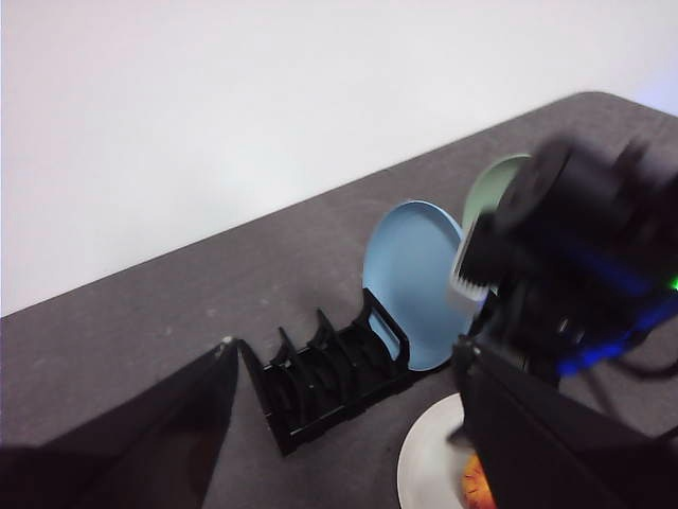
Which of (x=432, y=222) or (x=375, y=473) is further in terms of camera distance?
(x=432, y=222)

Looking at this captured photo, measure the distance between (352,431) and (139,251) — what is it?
52.5cm

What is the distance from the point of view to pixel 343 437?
1.792 ft

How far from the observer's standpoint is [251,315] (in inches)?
28.28

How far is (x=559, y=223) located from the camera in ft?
0.79

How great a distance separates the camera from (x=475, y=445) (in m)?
0.12

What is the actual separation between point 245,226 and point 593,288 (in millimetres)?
727

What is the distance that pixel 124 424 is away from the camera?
8.5 cm

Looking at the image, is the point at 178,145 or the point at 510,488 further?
the point at 178,145

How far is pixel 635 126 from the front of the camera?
3.107 feet

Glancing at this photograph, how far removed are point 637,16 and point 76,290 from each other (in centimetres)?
125.2

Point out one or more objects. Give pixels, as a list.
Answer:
- rack [319,383]

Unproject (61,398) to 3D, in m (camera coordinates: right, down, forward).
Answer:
(-0.383, 0.192, 0.649)

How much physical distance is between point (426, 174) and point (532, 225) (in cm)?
70.3

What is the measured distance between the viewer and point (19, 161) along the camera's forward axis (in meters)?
0.70

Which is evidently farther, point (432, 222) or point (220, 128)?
point (220, 128)

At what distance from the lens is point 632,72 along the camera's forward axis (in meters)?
1.13

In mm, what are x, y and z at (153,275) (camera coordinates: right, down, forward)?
(-333, 34, 828)
